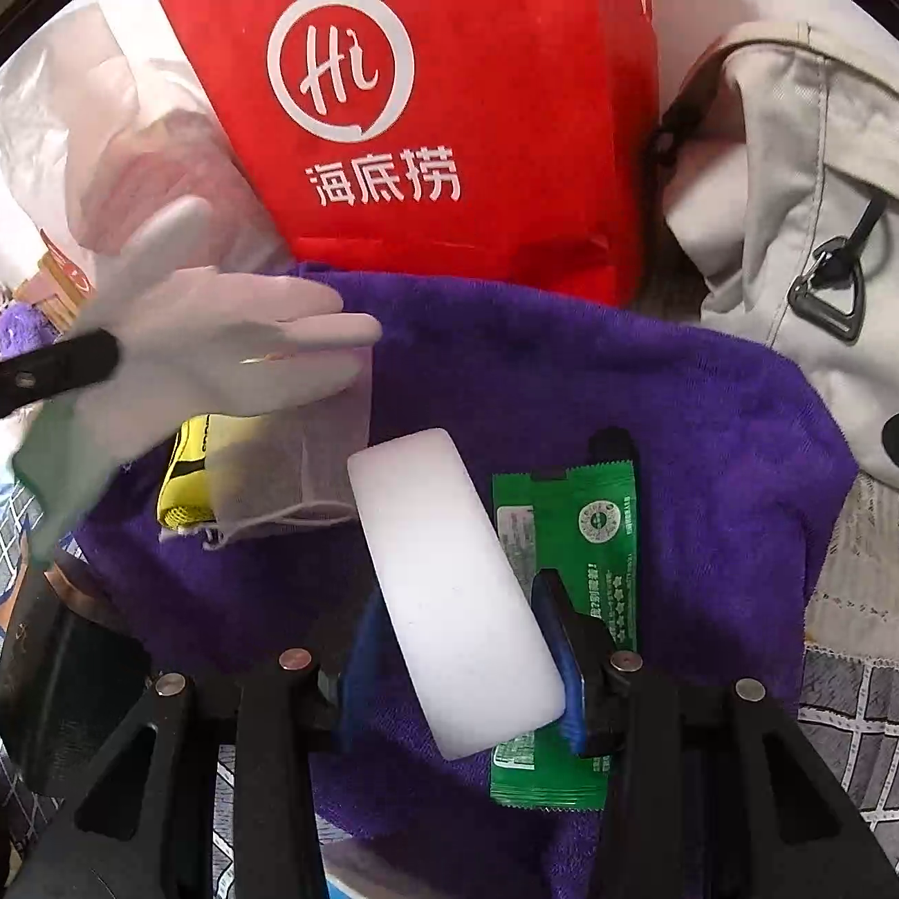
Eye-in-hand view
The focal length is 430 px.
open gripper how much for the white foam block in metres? 0.029 m
